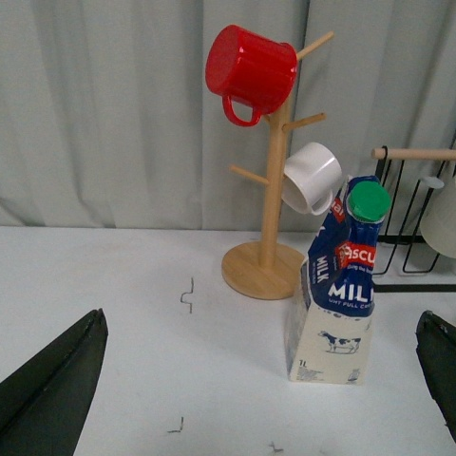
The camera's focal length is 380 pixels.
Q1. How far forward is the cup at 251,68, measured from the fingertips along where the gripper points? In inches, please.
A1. Approx. 12.1 inches.

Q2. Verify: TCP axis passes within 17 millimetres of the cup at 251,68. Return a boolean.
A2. false

